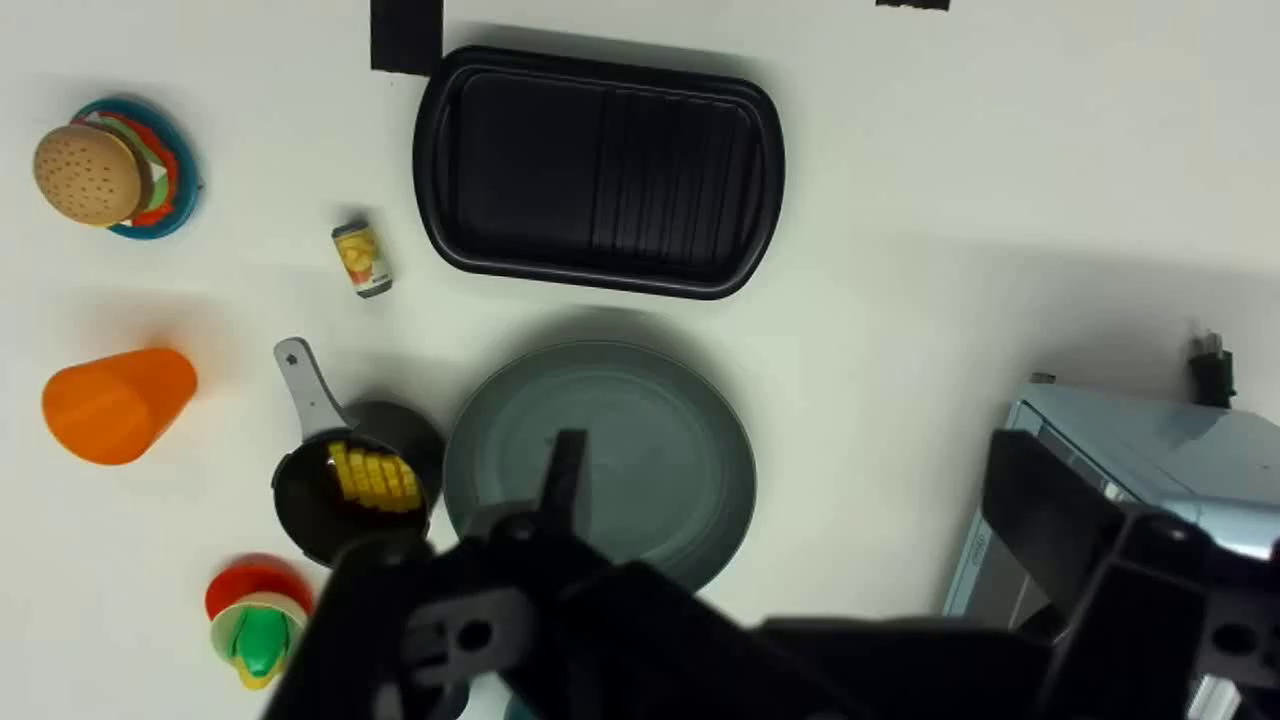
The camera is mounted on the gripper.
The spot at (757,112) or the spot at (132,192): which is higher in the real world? the spot at (132,192)
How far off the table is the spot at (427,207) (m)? 0.025 metres
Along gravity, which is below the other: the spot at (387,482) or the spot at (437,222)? the spot at (437,222)
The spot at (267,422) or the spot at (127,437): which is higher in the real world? the spot at (127,437)
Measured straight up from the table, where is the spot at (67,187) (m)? 0.066 metres
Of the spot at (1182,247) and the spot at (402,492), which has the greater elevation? the spot at (402,492)
